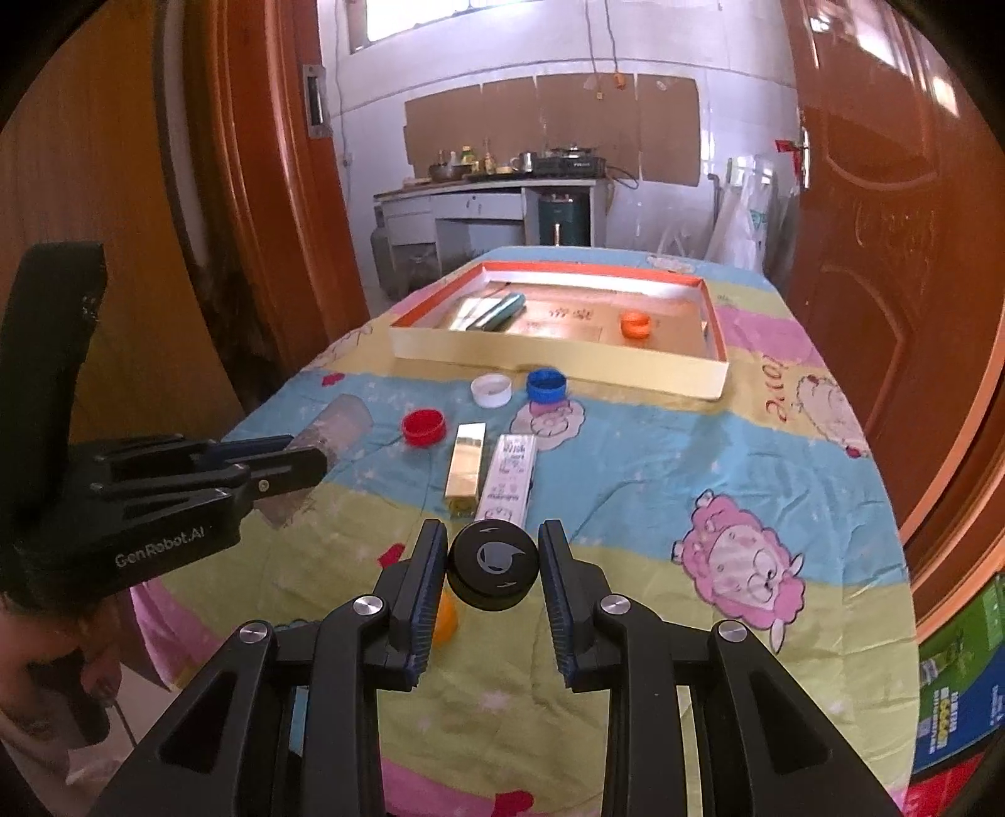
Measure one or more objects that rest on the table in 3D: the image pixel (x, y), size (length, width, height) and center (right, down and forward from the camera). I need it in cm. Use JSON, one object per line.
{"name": "gold box", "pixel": [461, 494], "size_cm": [5.8, 1.7, 1.5], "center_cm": [-2.0, 3.5, 22.5]}

